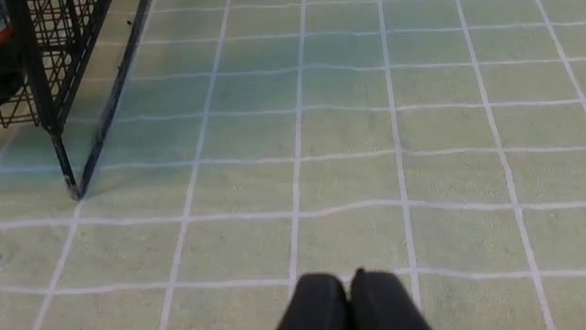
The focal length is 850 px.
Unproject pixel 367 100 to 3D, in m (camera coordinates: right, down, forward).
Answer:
(0.039, -0.034, 0.448)

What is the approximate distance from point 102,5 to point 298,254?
193 millimetres

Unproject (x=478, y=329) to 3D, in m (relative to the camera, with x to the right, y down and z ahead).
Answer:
(0.070, 0.062, 0.323)

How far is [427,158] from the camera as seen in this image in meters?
0.405

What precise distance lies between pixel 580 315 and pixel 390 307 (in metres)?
0.244

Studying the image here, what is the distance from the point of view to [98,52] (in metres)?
0.509

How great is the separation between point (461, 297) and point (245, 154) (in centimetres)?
13.5

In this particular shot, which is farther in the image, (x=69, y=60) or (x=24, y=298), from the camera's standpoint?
(x=69, y=60)

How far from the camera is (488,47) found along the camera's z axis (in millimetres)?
482

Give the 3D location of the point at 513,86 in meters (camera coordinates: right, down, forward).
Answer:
(0.117, -0.042, 0.449)

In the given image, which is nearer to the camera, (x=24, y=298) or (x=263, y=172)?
(x=24, y=298)

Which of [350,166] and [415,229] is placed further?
[350,166]

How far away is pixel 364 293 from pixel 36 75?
28.5 cm

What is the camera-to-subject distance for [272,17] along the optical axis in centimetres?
53.0

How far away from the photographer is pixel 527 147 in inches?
16.01

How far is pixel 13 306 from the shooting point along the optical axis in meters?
0.350

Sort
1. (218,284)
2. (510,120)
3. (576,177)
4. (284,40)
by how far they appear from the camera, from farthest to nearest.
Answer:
(284,40) → (510,120) → (576,177) → (218,284)

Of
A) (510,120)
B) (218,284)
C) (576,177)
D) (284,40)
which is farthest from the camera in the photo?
(284,40)

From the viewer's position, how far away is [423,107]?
1.440ft

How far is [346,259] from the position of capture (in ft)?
1.168

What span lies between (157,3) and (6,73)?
0.602 ft

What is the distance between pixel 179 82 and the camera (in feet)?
1.559

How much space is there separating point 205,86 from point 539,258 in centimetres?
20.9
